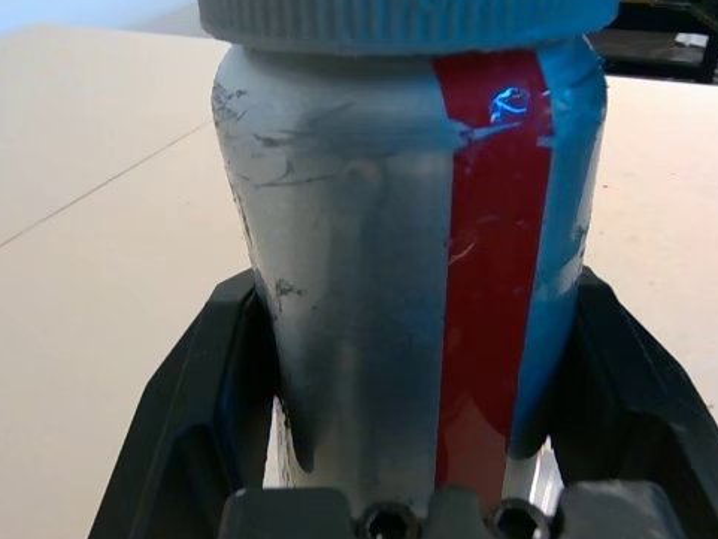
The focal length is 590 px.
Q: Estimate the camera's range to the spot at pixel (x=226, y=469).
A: It's roughly 0.082 meters from the lens.
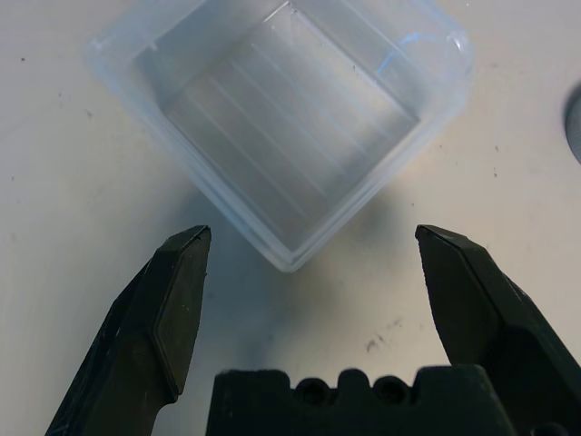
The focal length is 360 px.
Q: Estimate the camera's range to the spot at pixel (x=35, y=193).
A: It's roughly 0.172 meters from the lens.
